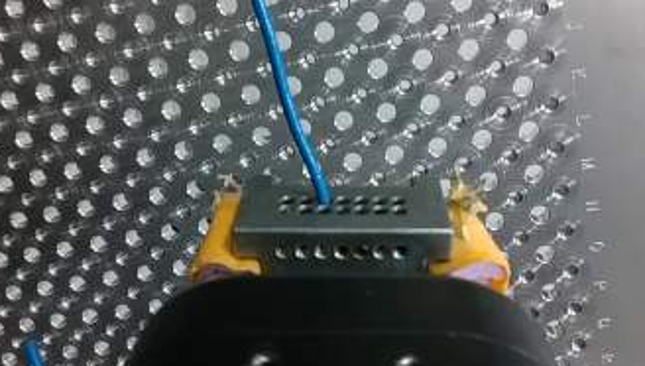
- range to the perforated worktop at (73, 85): 28.9 centimeters.
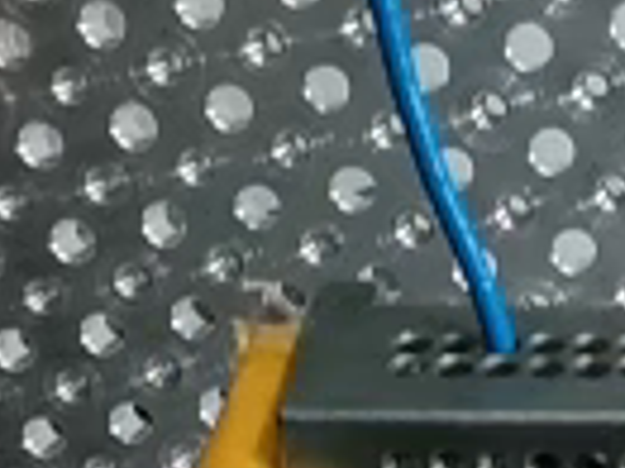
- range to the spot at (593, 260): 27.3 centimeters.
